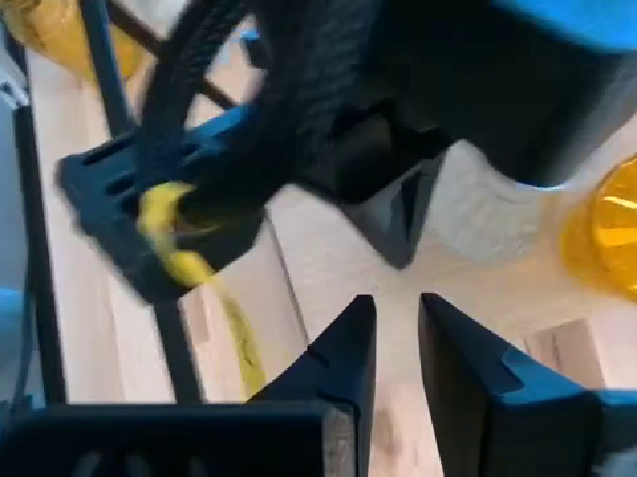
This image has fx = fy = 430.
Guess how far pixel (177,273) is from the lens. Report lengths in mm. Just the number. 98
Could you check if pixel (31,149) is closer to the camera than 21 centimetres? No.
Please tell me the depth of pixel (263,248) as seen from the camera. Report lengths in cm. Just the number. 33.9
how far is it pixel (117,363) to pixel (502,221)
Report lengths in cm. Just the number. 31.4
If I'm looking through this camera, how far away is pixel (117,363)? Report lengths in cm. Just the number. 36.1
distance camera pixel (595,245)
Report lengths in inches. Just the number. 6.8
